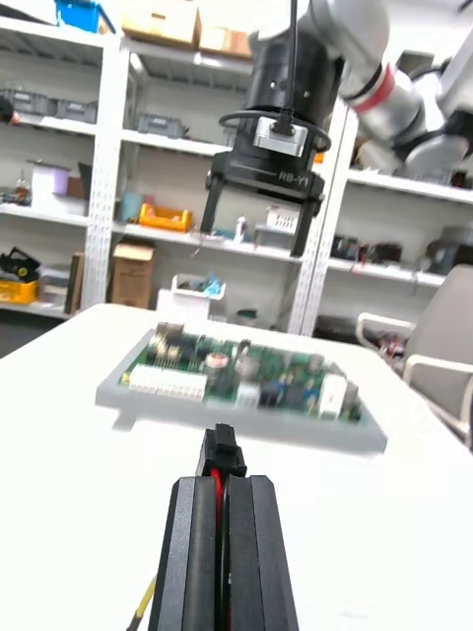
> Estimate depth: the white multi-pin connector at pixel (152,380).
Measured from the camera, the white multi-pin connector at pixel (152,380) is 0.263 meters away.
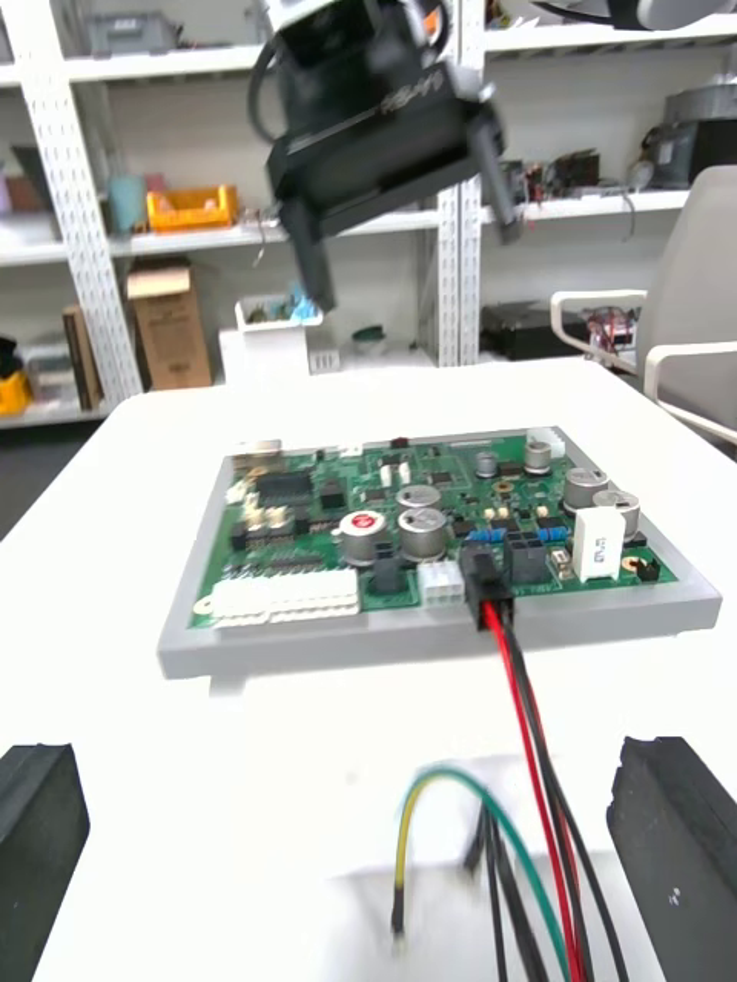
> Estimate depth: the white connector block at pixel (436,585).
Measured from the camera, the white connector block at pixel (436,585) is 0.211 meters away.
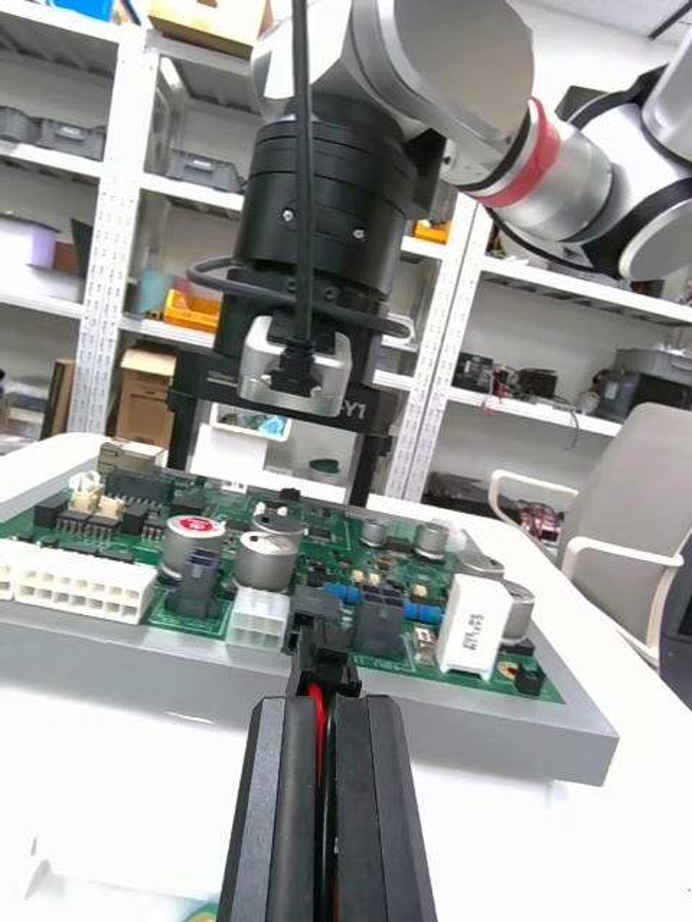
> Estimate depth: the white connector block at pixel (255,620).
Measured from the camera, the white connector block at pixel (255,620) is 0.148 meters away.
